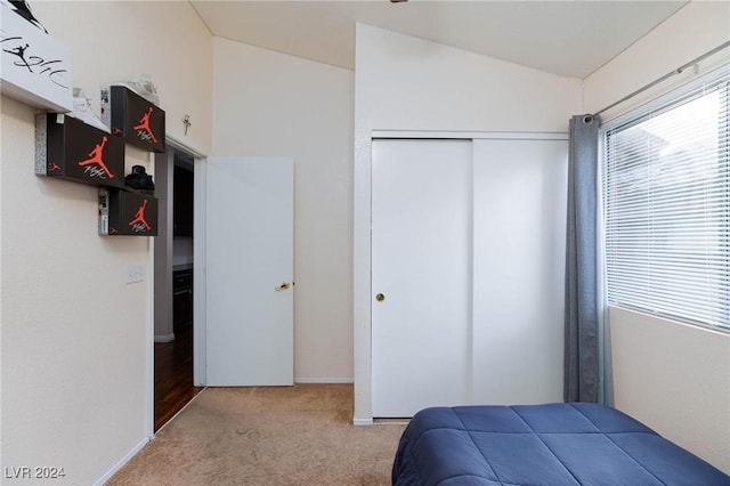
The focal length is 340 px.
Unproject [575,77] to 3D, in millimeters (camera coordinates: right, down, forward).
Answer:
(1541, -1215, 2520)

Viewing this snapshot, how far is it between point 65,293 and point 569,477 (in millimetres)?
2218

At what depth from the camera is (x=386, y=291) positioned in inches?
103

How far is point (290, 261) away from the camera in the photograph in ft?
10.5

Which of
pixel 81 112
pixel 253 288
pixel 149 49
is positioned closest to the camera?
pixel 81 112

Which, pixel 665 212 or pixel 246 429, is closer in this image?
pixel 665 212

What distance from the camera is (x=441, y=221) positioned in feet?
8.52

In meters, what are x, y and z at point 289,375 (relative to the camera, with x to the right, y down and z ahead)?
(-0.70, 1.23, 3.18)

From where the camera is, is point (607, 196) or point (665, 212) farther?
point (607, 196)

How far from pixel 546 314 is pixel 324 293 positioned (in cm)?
190

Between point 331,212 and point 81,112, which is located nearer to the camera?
point 81,112

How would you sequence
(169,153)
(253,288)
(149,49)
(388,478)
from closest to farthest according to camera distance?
(388,478), (149,49), (253,288), (169,153)

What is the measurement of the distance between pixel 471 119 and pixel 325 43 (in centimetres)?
142

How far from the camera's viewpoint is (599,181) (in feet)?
7.53

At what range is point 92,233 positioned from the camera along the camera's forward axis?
5.91 ft

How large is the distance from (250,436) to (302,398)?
0.65m

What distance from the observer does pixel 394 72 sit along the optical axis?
2.52m

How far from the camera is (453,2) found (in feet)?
6.96

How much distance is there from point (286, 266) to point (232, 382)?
1178 millimetres

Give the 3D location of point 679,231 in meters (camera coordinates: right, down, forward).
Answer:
(1.63, -0.06, 1.79)

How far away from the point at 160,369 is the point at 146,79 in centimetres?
288

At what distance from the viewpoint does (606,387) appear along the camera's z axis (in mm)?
2262

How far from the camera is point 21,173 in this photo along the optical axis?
4.65 ft
